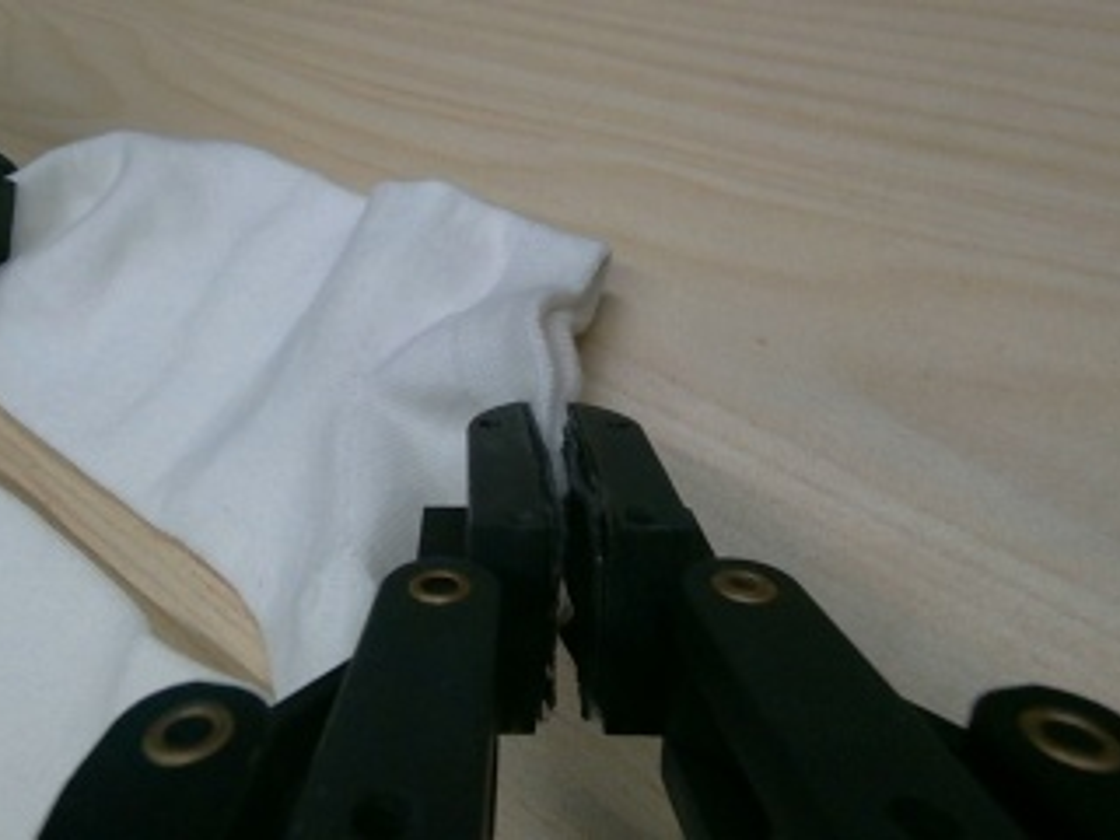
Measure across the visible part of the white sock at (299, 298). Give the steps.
Physical size ~ 8.3 cm
Opposite edges: (110, 488), (414, 184)
Size in pixels = sqrt((414 - 110)**2 + (488 - 184)**2) = 430 px
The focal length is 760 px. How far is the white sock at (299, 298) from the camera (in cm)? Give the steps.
Distance from the camera = focal length * physical size / size in pixels = 760 * 8.3 / 430 = 14.7 cm
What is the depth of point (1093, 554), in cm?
10.1
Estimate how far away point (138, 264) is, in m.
0.171
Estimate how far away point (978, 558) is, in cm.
10.4
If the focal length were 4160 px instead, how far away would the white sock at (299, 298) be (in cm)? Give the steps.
Distance from the camera = focal length * physical size / size in pixels = 4160 * 8.3 / 430 = 80.3 cm
